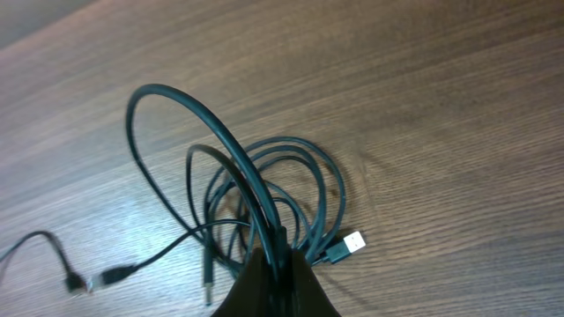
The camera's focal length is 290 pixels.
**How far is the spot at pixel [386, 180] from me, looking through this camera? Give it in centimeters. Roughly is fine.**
22 centimeters

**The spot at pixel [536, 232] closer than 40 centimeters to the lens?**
Yep

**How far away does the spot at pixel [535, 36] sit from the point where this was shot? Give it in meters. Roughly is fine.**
0.22 meters

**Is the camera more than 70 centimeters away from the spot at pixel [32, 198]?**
Nope

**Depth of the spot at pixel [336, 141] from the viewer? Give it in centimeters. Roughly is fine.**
24 centimeters

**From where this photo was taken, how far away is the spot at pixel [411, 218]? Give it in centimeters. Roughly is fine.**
21 centimeters

